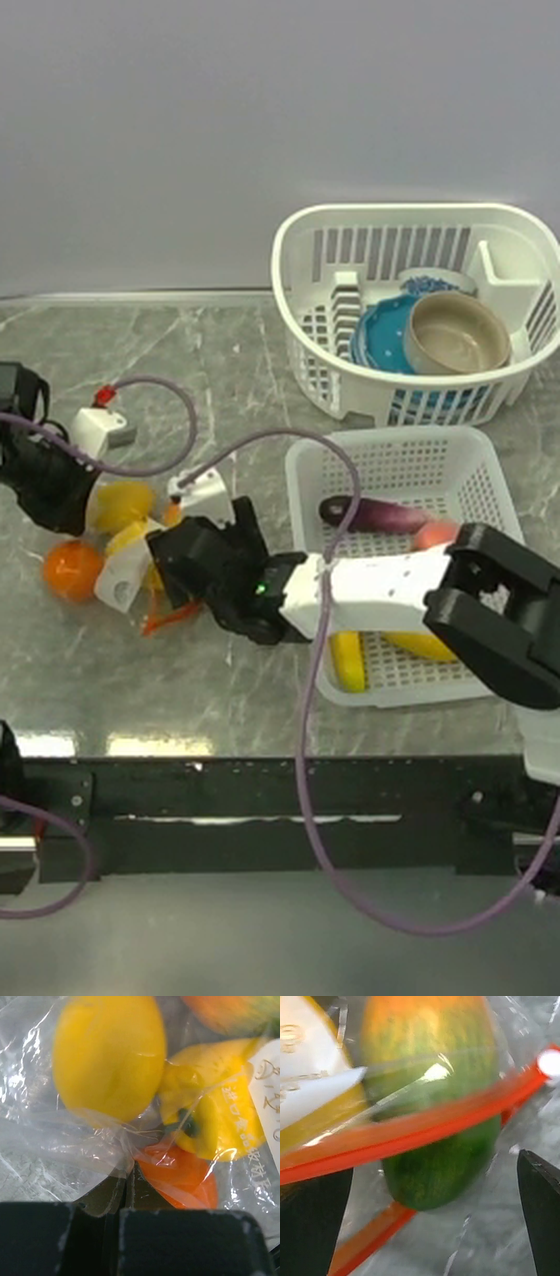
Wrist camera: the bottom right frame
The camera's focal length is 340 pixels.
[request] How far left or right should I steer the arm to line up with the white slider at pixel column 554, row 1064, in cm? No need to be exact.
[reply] right 7
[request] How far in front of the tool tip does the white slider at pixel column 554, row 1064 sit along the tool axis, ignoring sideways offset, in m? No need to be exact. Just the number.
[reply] 0.06
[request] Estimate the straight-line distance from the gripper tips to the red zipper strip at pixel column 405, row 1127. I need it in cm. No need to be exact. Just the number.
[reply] 4
